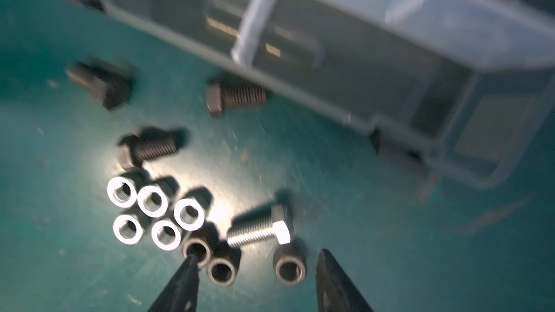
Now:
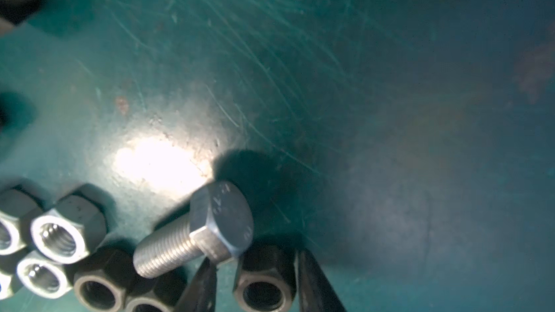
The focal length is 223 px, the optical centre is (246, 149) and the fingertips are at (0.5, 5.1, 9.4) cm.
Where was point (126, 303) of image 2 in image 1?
[211, 261]
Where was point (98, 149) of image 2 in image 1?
[221, 173]
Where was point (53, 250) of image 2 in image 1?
[182, 220]
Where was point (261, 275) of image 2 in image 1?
[293, 258]
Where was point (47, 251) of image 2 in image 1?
[179, 220]
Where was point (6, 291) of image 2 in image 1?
[136, 239]
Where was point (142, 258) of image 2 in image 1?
[234, 234]
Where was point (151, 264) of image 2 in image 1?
[239, 238]
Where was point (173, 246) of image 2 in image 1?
[255, 230]
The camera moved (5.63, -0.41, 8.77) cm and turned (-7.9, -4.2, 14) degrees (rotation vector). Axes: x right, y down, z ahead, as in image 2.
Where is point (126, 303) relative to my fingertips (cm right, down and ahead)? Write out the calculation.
Same point in image 1: (211, 261)
Lens distortion: small
With the camera's turn undone = (211, 261) rotated by (7.9, 4.2, -14) degrees = (252, 227)
Parallax in x = 252 - 126 = 126 px
Pixels from centre = 252 - 246 = 6 px
Depth = (focal length * move right - pixels from centre * move ahead) / parallax = (223 * 5.63 - 6 * 8.77) / 126 = (1255.49 - 52.62) / 126 = 1202.87 / 126 = 9.5 cm
Right of the camera ~ -5.1 cm
Down from the camera ~ 6.1 cm
From the fingertips = (right, down, depth) - fingertips = (-5.1, 6.1, 9.5) - (0.5, 5.1, 9.4) = (-5.6, 1.0, 0.1) cm
Between the fingers? no
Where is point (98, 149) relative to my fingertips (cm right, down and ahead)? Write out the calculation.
Same point in image 1: (221, 173)
Lens distortion: small
With the camera's turn undone = (221, 173) rotated by (7.9, 4.2, -14) degrees = (240, 146)
Parallax in x = 240 - 98 = 142 px
Pixels from centre = 240 - 246 = -6 px
Depth = (focal length * move right - pixels from centre * move ahead) / parallax = (223 * 5.63 - (-6) * 8.77) / 142 = (1255.49 - (-52.62)) / 142 = 1308.11 / 142 = 9.2 cm
Right of the camera = (x - centre x) * depth / focal length = (98 - 246) * 9.2 / 223 = -6.1 cm
Down from the camera = (y - centre y) * depth / focal length = (149 - 149) * 9.2 / 223 = 0.0 cm
From the fingertips = (right, down, depth) - fingertips = (-6.1, 0.0, 9.2) - (0.5, 5.1, 9.4) = (-6.6, -5.1, -0.2) cm
Between the fingers? no
